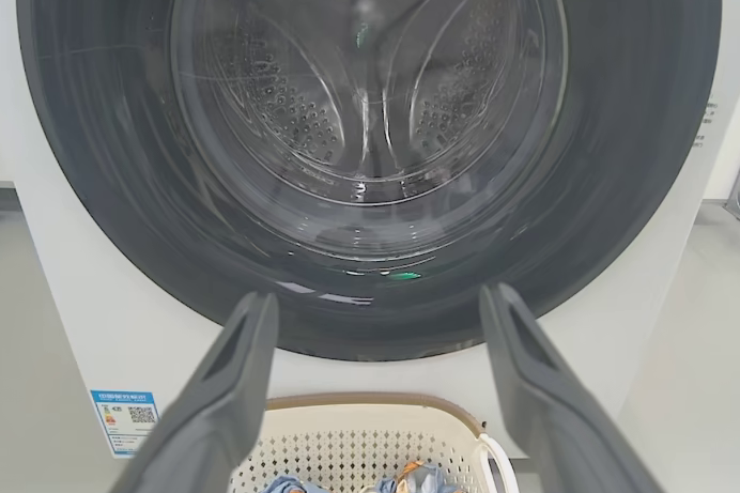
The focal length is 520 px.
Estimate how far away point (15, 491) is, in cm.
57.5
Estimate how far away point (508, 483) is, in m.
0.449
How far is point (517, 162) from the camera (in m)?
0.439
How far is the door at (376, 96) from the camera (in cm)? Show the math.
Real span ≈ 46.8 cm
Opposite edges: (32, 96), (707, 96)
Span in pixels = 707 - 32 = 675 px
Distance from the camera = focal length · real span / span in pixels = 520 · 46.8 / 675 = 36.1 cm
